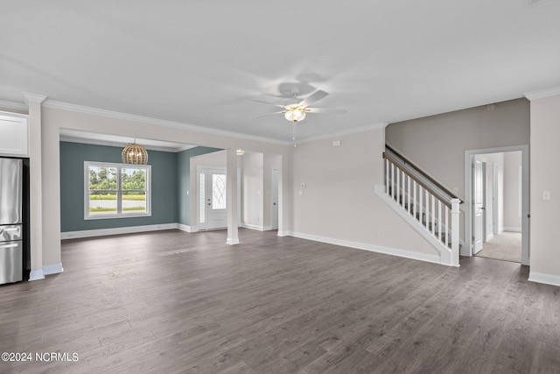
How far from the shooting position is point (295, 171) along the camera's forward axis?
24.9 ft

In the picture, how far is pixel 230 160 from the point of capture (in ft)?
21.2

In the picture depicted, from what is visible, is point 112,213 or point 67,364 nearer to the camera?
point 67,364

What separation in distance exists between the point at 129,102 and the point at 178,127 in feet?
4.51

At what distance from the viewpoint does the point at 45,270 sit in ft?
13.7

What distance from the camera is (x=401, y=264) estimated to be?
15.8 ft

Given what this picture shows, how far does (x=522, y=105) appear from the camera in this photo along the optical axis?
15.3ft

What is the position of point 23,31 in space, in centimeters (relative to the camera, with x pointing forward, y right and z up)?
(234, -225, 136)

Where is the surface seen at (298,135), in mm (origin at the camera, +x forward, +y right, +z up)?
(6777, 476, 1306)

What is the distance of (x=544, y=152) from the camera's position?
3.78 m

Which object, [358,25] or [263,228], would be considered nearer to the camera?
[358,25]

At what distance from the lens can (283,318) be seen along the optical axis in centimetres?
278

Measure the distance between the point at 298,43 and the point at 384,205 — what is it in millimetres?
4077

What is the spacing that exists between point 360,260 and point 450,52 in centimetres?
360

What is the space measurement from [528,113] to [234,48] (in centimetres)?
512

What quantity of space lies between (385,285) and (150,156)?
308 inches

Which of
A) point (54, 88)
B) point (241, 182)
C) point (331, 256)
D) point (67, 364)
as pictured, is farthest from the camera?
point (241, 182)

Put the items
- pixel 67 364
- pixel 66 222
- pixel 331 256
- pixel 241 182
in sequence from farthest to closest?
1. pixel 241 182
2. pixel 66 222
3. pixel 331 256
4. pixel 67 364

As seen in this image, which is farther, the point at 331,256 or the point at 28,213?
the point at 331,256

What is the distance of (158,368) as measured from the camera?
200cm

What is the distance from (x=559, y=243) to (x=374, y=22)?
4012 millimetres

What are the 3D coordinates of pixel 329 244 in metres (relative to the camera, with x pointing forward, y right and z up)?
(6.47, 1.19, -1.39)

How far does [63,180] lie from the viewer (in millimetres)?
7086
